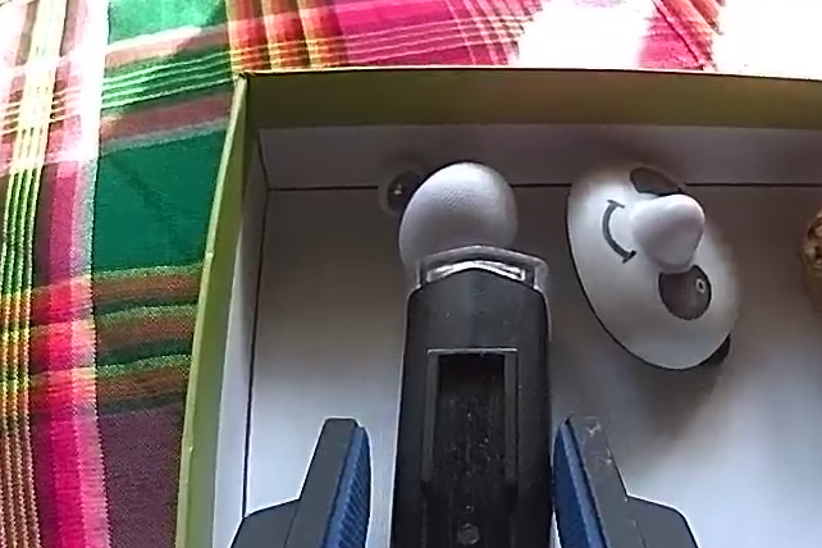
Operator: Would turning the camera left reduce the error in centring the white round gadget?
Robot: no
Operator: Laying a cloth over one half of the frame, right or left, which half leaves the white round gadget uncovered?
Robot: left
